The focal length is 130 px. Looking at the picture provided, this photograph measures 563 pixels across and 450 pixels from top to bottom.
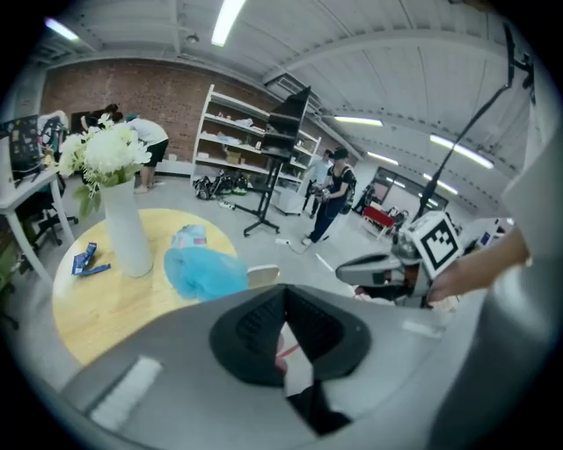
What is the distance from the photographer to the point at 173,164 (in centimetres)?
239.4

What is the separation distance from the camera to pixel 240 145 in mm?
2542

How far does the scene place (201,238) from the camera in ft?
1.365

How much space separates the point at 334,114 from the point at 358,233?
133.31 inches

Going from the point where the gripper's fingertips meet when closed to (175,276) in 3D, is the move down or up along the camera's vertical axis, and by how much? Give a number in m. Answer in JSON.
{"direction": "down", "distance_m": 0.077}

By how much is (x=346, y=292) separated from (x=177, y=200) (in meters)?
2.726

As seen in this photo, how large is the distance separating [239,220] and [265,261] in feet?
2.792

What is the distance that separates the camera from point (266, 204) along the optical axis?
185.0 centimetres

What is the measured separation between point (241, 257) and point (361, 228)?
3.994 metres

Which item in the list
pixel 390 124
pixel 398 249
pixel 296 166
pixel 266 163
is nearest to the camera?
pixel 398 249

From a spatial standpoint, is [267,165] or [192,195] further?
[267,165]

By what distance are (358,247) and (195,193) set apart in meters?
3.306

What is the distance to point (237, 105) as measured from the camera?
219.2 cm

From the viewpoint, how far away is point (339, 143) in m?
4.777

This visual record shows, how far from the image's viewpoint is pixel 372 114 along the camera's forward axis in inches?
87.45

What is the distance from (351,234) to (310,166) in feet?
7.366

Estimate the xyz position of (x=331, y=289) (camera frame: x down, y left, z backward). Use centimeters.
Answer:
(81.0, -54.5, -134.3)

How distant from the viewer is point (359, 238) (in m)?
3.054

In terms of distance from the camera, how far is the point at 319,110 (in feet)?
10.513

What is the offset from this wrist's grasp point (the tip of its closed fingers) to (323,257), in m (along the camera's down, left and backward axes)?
(0.528, -0.579, -1.729)

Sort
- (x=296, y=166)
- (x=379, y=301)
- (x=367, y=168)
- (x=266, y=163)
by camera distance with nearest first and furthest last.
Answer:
(x=379, y=301) < (x=266, y=163) < (x=296, y=166) < (x=367, y=168)

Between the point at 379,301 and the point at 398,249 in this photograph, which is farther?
the point at 379,301

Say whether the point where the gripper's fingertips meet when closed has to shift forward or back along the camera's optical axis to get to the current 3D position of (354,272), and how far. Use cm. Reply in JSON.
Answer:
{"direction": "forward", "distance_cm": 7.3}

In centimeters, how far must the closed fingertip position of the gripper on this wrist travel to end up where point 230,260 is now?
23.6

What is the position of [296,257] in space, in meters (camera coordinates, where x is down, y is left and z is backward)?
(0.502, -0.169, -1.658)

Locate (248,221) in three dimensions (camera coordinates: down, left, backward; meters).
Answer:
(0.045, 0.536, -2.028)

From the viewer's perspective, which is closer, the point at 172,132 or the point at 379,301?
the point at 379,301
